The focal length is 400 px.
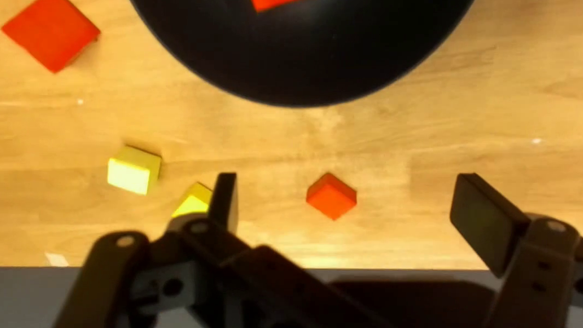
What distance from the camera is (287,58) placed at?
25.0cm

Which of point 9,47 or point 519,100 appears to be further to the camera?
point 9,47

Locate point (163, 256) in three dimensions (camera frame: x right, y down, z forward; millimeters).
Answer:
(-35, 25, 109)

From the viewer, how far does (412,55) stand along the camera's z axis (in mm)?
201

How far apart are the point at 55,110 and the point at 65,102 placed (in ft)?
0.050

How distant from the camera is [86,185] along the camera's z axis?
1.249ft

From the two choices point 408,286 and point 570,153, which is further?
point 570,153

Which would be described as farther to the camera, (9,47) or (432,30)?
(9,47)

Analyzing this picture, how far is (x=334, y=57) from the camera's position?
0.792ft

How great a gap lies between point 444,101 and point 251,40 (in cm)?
13.9

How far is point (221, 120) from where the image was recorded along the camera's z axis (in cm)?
31.4

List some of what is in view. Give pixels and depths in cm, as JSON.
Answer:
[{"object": "small red block", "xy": [332, 197], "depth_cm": 32.8}]

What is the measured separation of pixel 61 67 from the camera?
26.2 cm

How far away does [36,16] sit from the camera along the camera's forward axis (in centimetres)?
25.3

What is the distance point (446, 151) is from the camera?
0.307m

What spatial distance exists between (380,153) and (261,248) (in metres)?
0.233

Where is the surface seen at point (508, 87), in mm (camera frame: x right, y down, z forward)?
(143, -50, 270)

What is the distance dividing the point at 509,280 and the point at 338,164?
0.240m
